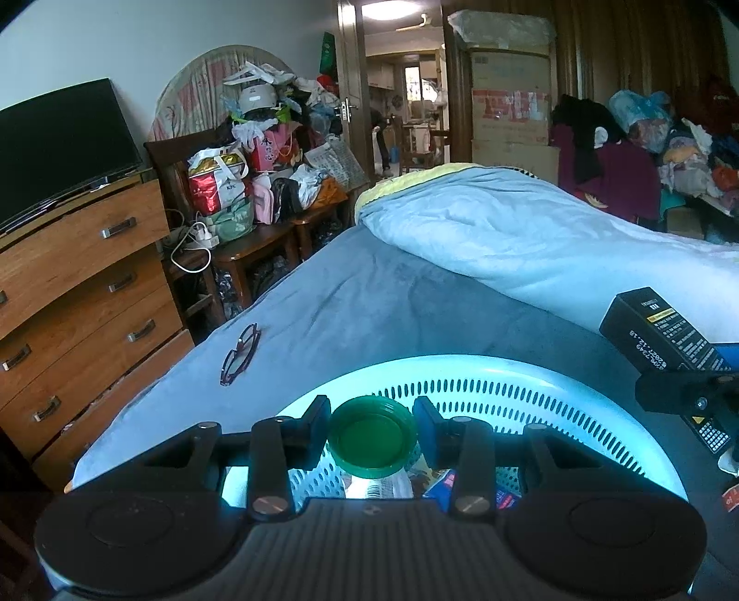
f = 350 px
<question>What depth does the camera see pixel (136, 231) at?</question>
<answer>roughly 79.2 cm</answer>
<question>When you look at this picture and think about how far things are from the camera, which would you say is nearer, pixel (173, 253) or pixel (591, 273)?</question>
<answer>pixel (591, 273)</answer>
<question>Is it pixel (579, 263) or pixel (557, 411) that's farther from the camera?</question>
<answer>pixel (579, 263)</answer>
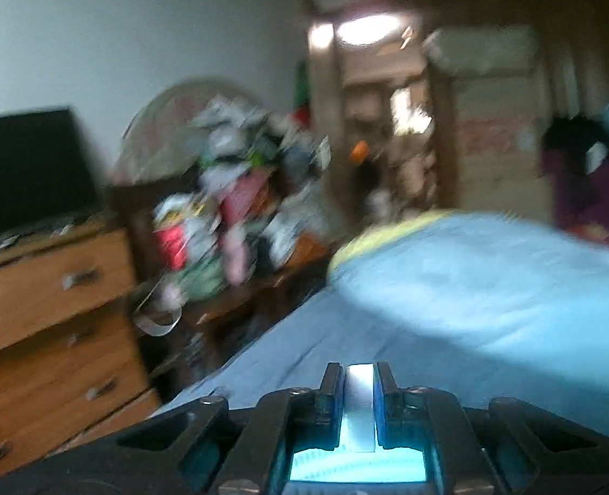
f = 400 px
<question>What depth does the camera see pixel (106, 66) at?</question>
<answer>roughly 152.6 cm</answer>
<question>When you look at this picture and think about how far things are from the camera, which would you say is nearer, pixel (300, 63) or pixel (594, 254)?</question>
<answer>pixel (594, 254)</answer>
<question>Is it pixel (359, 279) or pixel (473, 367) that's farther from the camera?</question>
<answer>pixel (359, 279)</answer>
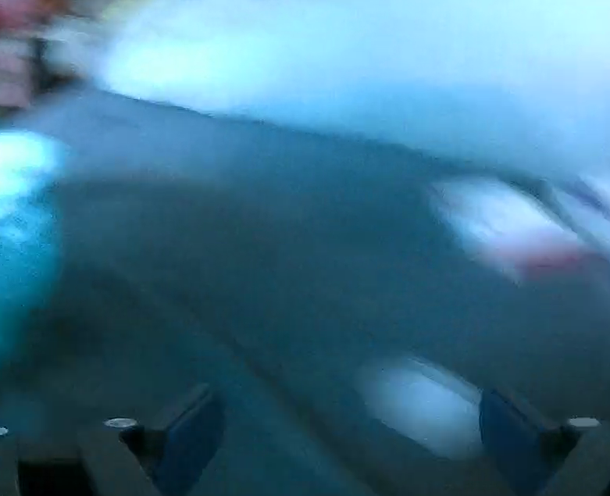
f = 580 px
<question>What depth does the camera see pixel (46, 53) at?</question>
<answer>roughly 168.7 cm</answer>
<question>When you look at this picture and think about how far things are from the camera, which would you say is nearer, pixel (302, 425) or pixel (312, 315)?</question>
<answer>pixel (302, 425)</answer>
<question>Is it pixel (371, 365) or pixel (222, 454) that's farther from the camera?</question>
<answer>pixel (371, 365)</answer>
